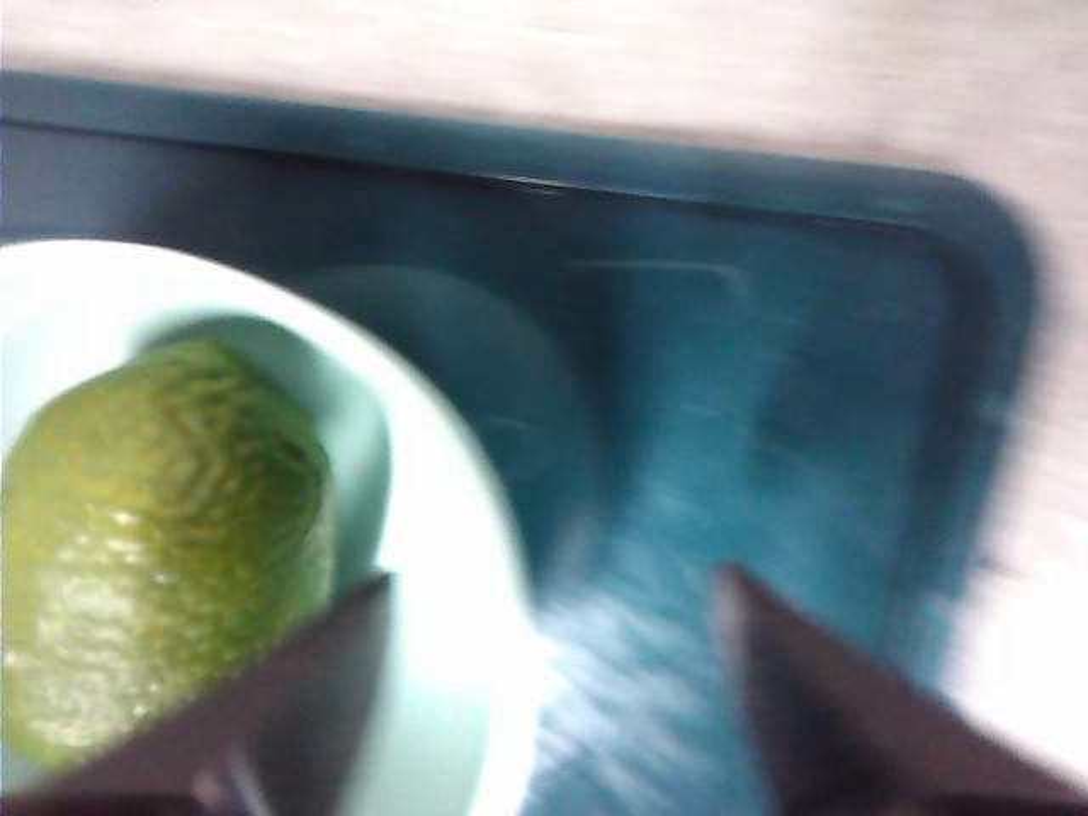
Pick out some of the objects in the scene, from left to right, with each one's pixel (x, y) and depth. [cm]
- white bowl: [453, 730], 15.7 cm
- dark teal tray: [672, 362], 14.7 cm

